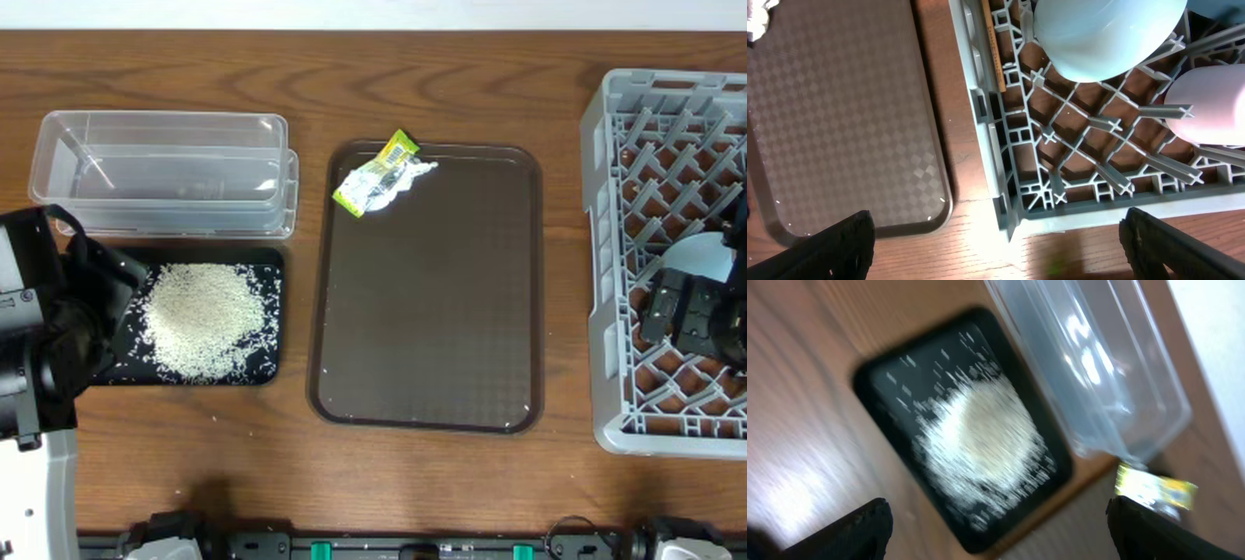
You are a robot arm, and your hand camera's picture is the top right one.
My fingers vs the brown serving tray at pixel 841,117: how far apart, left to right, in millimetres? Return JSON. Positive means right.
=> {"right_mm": -210}
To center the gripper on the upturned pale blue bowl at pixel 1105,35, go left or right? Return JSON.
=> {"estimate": "right"}
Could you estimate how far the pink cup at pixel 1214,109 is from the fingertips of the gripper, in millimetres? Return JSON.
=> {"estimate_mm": 198}
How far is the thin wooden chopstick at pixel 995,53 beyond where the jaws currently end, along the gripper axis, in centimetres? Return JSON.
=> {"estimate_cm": 22.2}
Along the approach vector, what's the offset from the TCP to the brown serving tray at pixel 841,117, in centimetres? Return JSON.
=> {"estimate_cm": 25.2}
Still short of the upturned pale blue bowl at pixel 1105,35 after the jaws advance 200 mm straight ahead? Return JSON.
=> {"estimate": false}
